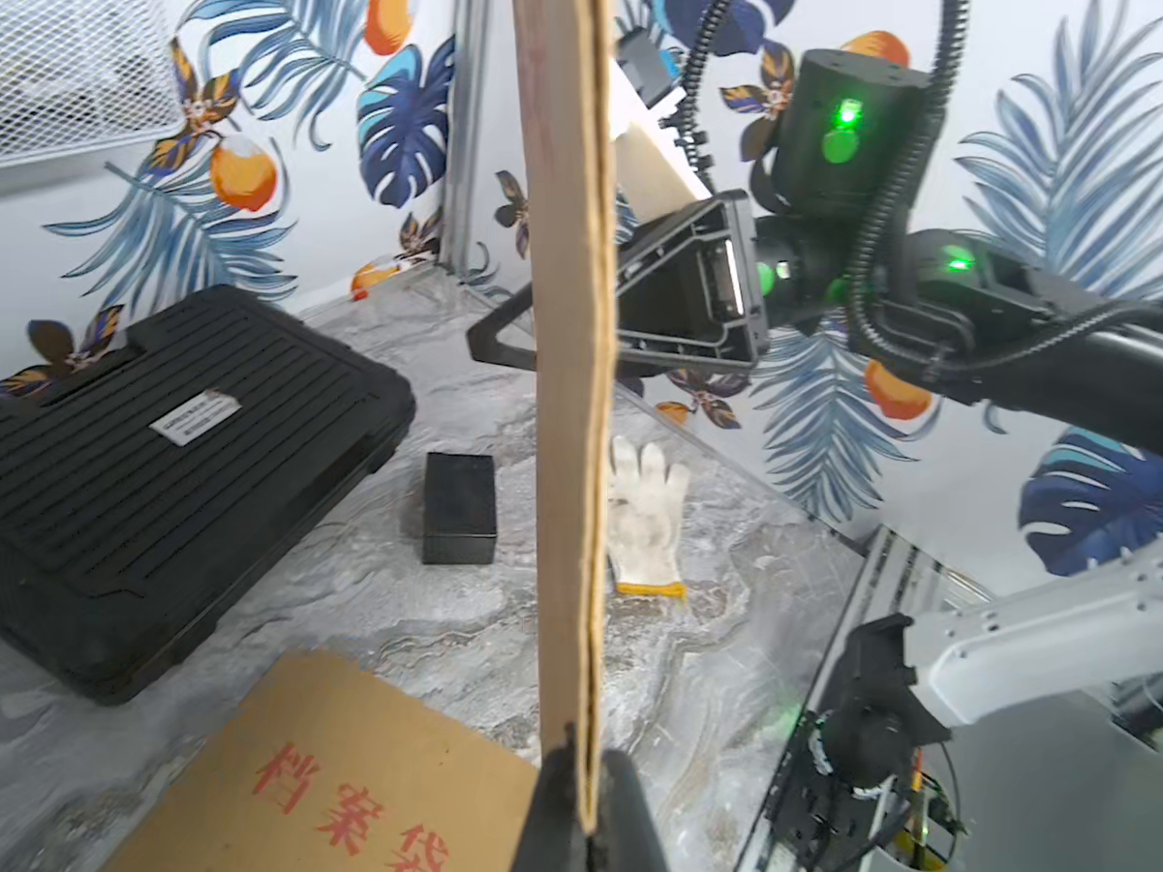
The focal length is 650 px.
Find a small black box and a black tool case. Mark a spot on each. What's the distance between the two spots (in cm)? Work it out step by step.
Small black box: at (463, 507), depth ≈ 63.8 cm
Black tool case: at (95, 507), depth ≈ 50.8 cm
Gap across the image ≈ 26.1 cm
Depth gap = 63.8 − 50.8 = 13.0 cm
Distance = √(gap across the image² + depth gap²) = √(26.1² + 13.0²) = 29.2 cm
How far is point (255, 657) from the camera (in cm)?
53.3
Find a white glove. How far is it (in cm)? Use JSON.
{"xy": [643, 487], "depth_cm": 76.3}
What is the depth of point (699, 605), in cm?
67.5
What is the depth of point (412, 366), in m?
0.827
